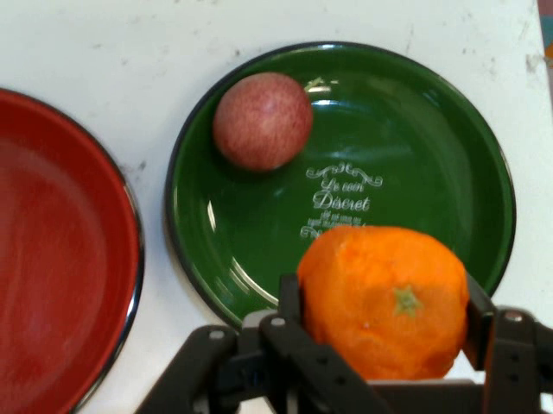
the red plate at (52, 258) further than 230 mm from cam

yes

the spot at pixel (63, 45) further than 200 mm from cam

yes

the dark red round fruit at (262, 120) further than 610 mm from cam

no

